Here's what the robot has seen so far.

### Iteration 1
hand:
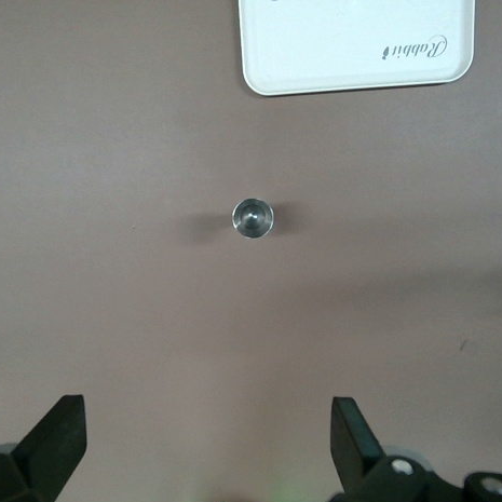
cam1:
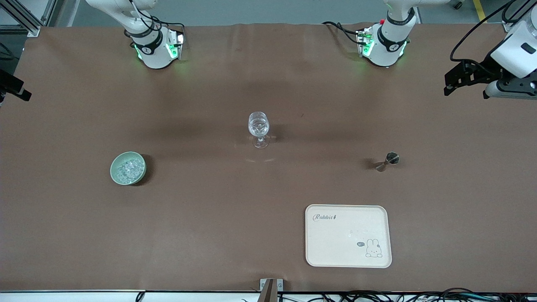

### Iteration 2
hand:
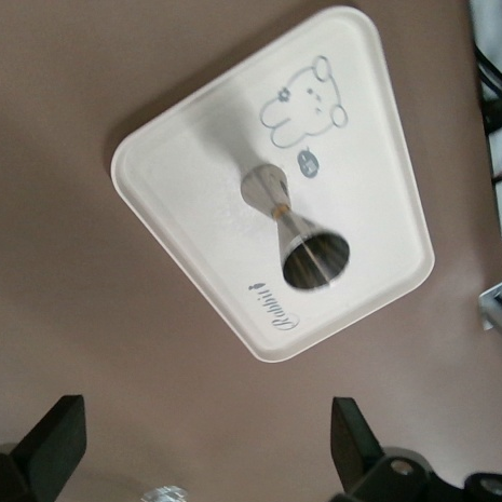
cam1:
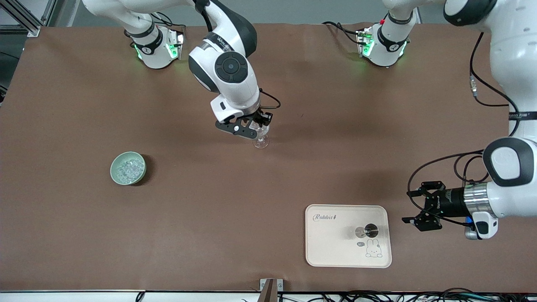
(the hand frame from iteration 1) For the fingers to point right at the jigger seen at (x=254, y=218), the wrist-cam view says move up.
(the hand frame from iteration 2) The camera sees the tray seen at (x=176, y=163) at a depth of 32.3 centimetres.
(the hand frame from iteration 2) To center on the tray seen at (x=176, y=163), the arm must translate left.
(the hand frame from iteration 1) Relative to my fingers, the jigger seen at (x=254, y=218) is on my right.
